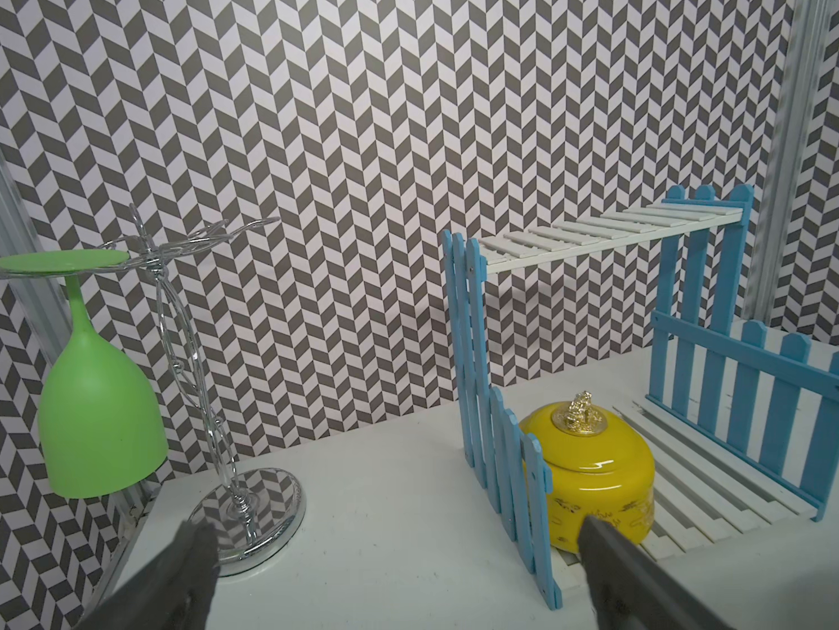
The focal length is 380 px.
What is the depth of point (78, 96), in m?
0.448
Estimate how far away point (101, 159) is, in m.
0.472
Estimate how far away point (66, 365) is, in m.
0.298
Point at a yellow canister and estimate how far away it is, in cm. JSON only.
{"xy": [599, 457], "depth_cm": 34.0}
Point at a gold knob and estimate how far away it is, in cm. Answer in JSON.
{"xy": [580, 417], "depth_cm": 36.0}
